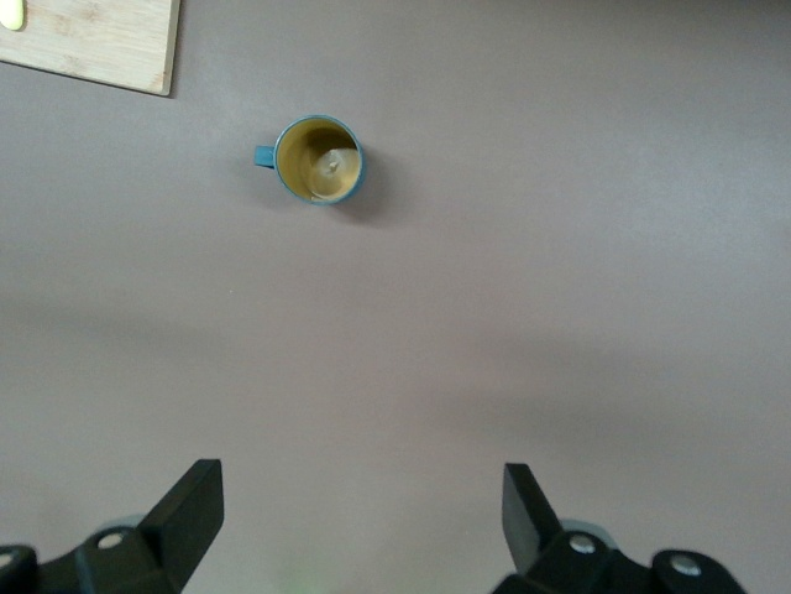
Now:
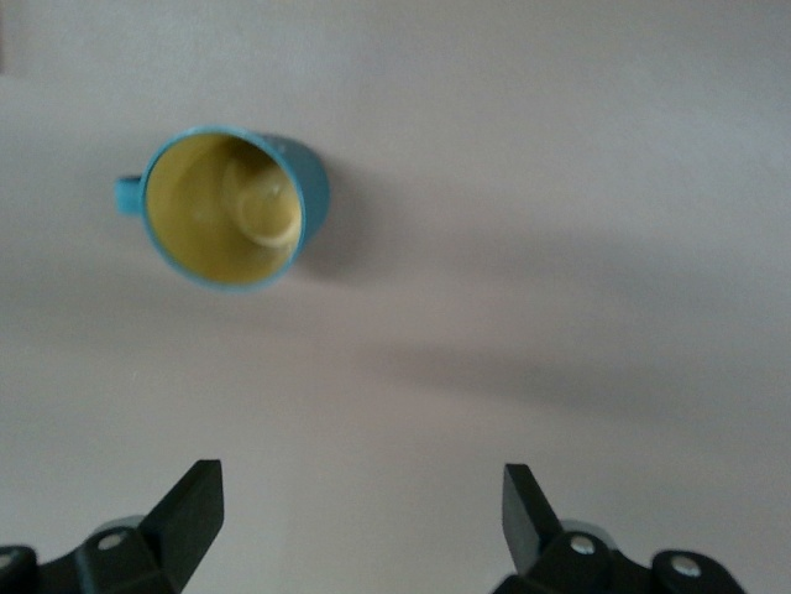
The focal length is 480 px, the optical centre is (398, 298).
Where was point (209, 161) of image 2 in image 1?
[299, 144]
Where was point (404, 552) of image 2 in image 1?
[410, 427]
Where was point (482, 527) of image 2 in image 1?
[464, 405]
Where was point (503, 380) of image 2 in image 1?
[475, 292]
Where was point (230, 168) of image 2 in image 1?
[307, 152]
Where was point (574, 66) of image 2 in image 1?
[509, 95]
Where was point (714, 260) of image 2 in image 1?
[602, 210]
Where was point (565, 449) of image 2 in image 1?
[518, 343]
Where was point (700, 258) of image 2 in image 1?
[593, 209]
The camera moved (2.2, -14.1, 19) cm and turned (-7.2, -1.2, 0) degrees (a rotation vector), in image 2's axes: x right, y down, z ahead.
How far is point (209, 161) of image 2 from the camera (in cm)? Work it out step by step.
Same point in image 1: (299, 144)
Lens distortion: small
Corrected for the turn = (299, 144) rotated by (7.2, 1.2, 0) degrees = (305, 75)
Disparity in x = 305 - 209 = 96 px
Pixels from centre = 305 - 398 = -93 px
Depth = (focal length * move right - pixels from centre * move ahead) / disparity = (480 * 2.2 - (-93) * 19) / 96 = (1056 - (-1767)) / 96 = 2823 / 96 = 29.4 cm
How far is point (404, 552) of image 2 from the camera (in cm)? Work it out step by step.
Same point in image 1: (410, 427)
Lens distortion: small
Corrected for the turn = (410, 427) rotated by (7.2, 1.2, 0) degrees = (420, 364)
Disparity in y = 364 - 552 = -188 px
Pixels from centre = 364 - 298 = 66 px
Depth = (focal length * move down - pixels from centre * move ahead) / disparity = (480 * (-14.1) - 66 * 19) / (-188) = (-6768 - 1254) / (-188) = -8022 / (-188) = 42.7 cm
